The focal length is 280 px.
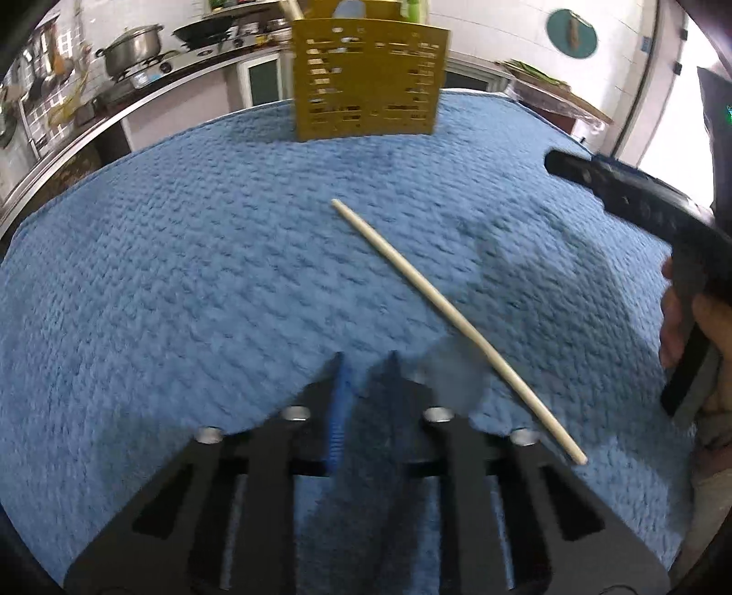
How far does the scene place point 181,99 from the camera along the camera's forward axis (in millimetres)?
694

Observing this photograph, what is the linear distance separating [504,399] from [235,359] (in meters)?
0.133

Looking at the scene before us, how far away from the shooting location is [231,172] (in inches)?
8.57

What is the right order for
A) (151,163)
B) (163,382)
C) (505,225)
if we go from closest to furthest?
(163,382), (505,225), (151,163)

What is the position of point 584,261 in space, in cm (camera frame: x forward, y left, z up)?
(18.2, -18.2, 2.6)

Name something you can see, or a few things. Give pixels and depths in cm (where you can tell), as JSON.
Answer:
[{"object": "pot", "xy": [133, 46]}, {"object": "blue towel", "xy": [192, 256], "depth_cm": 16.0}, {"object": "single pale wooden chopstick", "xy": [451, 316], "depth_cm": 14.4}]

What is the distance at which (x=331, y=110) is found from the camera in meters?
0.235

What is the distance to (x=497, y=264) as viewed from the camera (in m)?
0.170

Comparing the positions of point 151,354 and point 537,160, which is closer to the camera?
point 151,354

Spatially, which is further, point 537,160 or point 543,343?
point 537,160

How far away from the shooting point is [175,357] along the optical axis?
12.1cm

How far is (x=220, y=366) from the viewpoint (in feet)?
0.399

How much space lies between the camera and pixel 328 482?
3.79 inches

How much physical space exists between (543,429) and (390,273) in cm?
12.1

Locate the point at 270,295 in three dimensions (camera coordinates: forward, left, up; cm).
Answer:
(14.7, 5.2, -0.2)

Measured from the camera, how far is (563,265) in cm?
17.7

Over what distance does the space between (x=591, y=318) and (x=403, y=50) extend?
27.9 centimetres

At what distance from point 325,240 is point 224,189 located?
0.360ft
